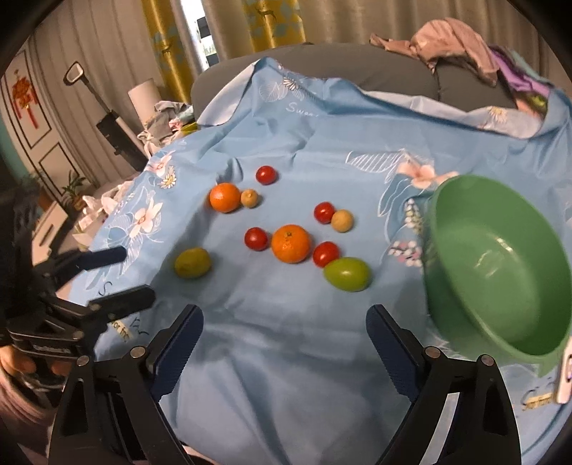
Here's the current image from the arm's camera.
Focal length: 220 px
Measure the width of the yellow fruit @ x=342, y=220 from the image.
1.0 inches
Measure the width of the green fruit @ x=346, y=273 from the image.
1.3 inches
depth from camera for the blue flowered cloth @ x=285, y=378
6.4 inches
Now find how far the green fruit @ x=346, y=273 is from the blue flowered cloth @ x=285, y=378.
4.2 inches
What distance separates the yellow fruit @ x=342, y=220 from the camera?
9.6 inches
